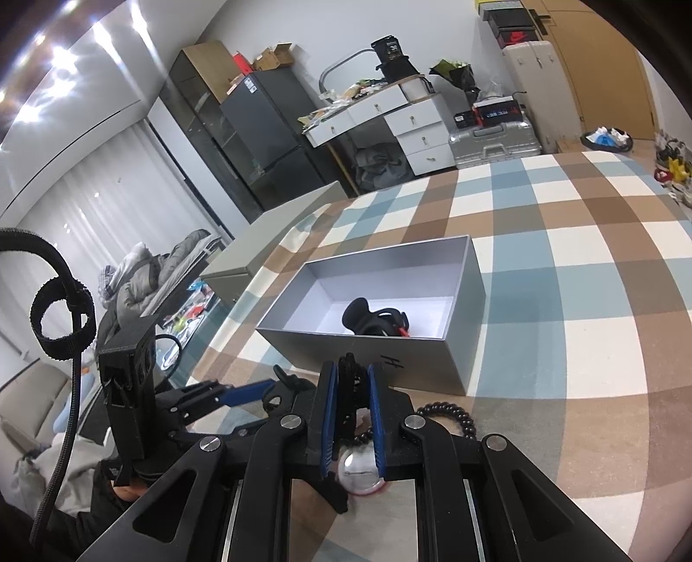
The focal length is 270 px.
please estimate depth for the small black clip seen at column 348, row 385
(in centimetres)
11.2 cm

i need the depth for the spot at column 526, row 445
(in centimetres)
11.5 cm

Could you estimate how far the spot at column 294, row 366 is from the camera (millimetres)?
278 mm

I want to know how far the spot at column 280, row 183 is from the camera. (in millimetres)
2126 mm

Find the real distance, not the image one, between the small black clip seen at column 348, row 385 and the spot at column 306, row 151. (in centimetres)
208.6 cm

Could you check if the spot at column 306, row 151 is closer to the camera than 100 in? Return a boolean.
true

